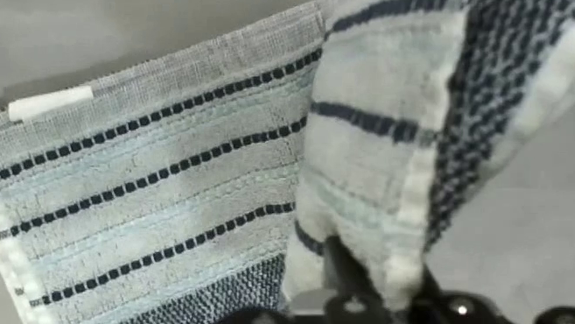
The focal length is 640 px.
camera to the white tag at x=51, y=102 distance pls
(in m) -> 0.313 m
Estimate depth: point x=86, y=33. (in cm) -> 32.0 cm
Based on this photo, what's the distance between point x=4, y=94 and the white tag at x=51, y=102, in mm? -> 22 mm
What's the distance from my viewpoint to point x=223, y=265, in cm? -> 34.0 cm
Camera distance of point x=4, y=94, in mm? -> 309 mm
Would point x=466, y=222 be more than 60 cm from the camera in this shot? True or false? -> False
